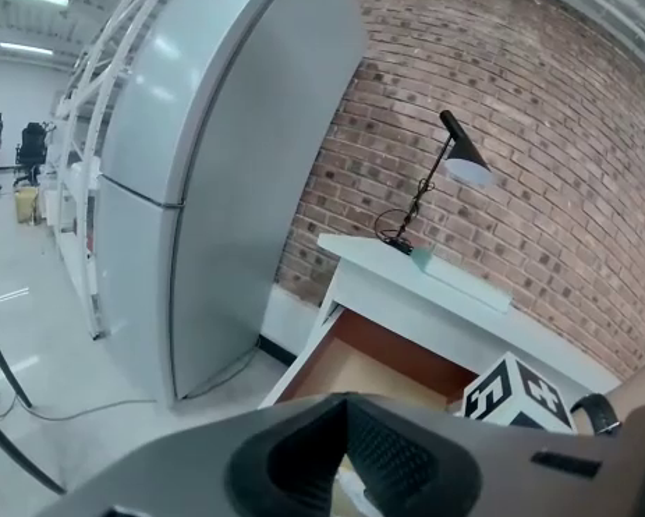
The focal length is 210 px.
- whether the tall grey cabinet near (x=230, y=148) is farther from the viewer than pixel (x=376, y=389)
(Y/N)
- Y
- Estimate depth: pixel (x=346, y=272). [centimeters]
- The depth is 30.0 centimeters.
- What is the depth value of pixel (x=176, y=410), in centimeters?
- Somewhere near 55.8 centimeters.
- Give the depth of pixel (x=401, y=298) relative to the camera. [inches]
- About 10.7 inches from the camera.
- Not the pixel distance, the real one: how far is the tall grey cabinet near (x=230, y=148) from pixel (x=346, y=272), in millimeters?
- They're about 401 millimeters apart.
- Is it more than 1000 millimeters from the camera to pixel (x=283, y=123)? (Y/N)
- N
